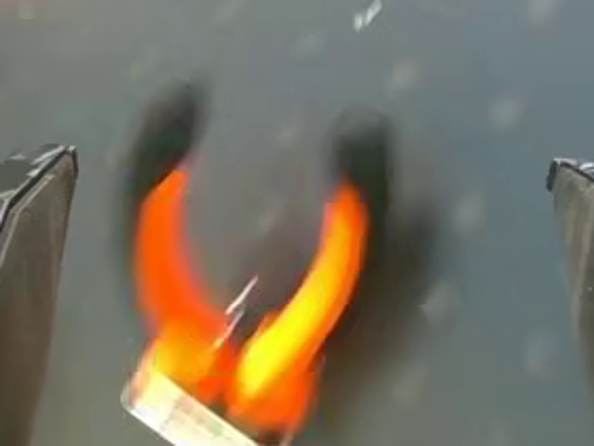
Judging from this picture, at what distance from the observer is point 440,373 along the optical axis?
0.208 m

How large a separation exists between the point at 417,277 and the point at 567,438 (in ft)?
0.157

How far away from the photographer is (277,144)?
0.695ft

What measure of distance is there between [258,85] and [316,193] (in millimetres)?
31

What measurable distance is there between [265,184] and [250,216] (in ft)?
0.035

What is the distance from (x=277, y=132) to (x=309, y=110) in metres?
0.011

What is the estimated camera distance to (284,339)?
196 mm

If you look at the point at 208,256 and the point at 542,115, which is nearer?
the point at 542,115

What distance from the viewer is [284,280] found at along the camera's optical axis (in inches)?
8.77

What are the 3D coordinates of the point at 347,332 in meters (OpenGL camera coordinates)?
(0.012, -0.028, -0.219)

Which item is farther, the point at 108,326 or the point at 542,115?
the point at 108,326

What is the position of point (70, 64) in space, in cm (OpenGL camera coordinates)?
(-6.7, 4.6, -23.9)

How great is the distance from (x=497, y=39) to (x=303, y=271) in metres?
0.078

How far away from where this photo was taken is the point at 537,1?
0.558ft

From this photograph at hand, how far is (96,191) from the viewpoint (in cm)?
24.9

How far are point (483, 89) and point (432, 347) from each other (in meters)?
0.064

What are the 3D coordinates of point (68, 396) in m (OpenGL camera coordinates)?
(-0.077, -0.058, -0.284)

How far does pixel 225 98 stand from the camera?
0.708 feet

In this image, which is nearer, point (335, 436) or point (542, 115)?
point (542, 115)

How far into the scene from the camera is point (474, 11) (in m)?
0.177

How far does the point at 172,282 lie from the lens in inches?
7.43
